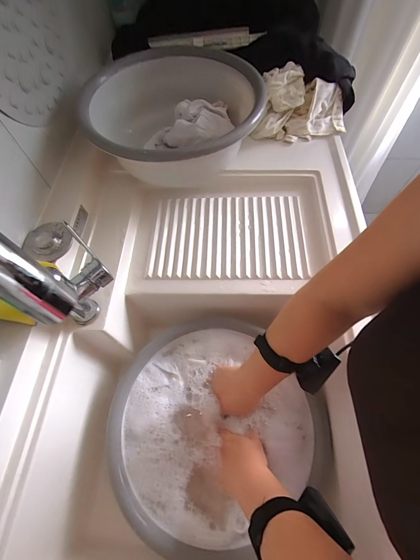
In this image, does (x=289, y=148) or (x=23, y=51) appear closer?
(x=23, y=51)

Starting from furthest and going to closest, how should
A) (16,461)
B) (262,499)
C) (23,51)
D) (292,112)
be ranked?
1. (292,112)
2. (23,51)
3. (16,461)
4. (262,499)

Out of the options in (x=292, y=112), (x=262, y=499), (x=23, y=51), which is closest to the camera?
(x=262, y=499)

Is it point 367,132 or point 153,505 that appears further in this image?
point 367,132

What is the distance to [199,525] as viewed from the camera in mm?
413

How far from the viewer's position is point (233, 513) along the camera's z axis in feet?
1.377

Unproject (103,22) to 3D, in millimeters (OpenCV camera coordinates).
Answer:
(-291, -705, 722)

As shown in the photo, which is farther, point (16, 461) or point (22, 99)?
point (22, 99)

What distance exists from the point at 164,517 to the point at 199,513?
0.054 metres

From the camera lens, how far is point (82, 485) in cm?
51.1

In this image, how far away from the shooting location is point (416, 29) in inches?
30.60

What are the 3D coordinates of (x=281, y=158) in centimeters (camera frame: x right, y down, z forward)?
(18.4, -31.3, 68.1)

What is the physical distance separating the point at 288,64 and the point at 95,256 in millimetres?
602

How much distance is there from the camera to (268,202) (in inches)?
24.29

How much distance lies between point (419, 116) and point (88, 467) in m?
1.593

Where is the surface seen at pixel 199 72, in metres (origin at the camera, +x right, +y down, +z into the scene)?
(-0.025, -0.472, 0.601)

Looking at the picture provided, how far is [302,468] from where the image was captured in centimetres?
45.0

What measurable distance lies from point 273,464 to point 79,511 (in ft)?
1.225

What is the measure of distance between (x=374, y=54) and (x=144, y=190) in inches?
36.96

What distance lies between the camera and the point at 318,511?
32.4cm

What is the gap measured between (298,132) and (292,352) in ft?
1.819

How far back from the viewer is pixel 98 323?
459 mm

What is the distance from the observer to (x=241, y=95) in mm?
622
